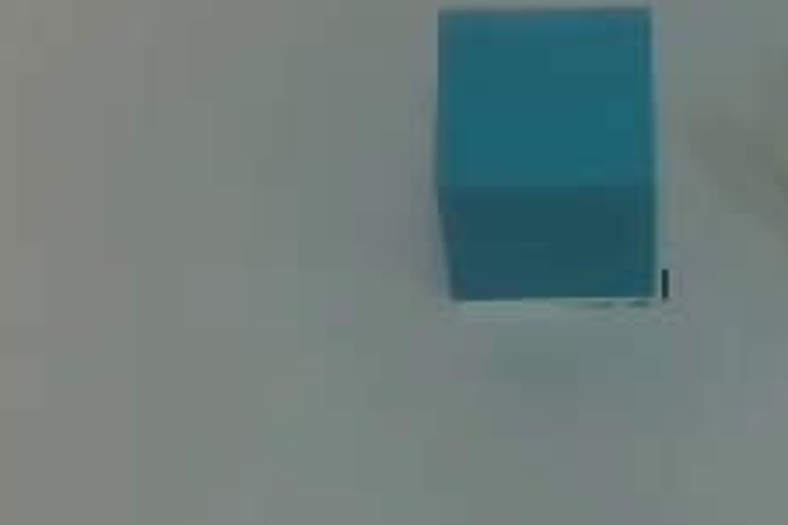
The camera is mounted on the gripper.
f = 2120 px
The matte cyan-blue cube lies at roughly 37.3 cm from the camera.
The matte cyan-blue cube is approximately 3.9 cm in width.
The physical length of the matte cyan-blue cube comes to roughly 5.6 cm.
